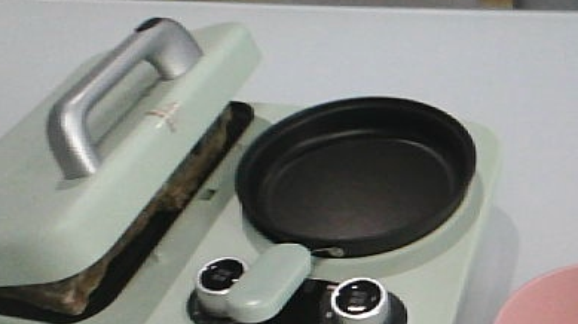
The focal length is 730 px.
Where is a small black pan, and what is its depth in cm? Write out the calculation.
Position in the image: (357, 176)
Endpoints: (236, 176), (471, 176)
Apparent size = 471 − 236 = 235 px
Real size ≈ 16.0 cm
Depth = focal length × real size / apparent size = 730 × 16.0 / 235 = 49.7 cm
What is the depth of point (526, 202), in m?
0.566
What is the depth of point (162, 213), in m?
0.506
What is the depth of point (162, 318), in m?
0.431
